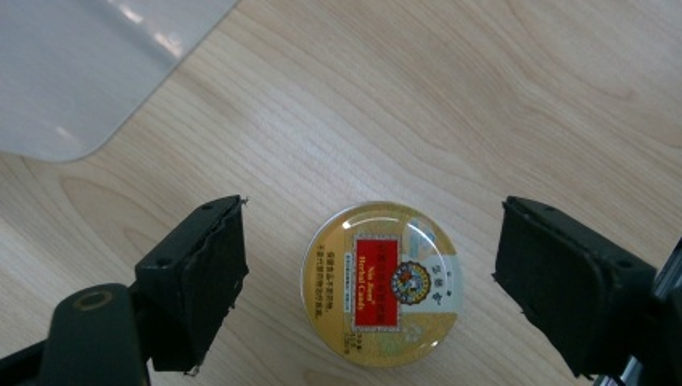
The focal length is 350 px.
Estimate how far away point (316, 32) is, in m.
0.18
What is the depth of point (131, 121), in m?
0.17
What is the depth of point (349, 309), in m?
0.15
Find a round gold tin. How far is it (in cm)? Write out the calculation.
Pixel: (382, 283)
Opposite edges: (382, 203), (382, 365)
Size in the image = 365 - 203 = 162 px
Real size: about 6.8 cm
Distance = focal length * real size / size in the image = 350 * 6.8 / 162 = 14.7 cm
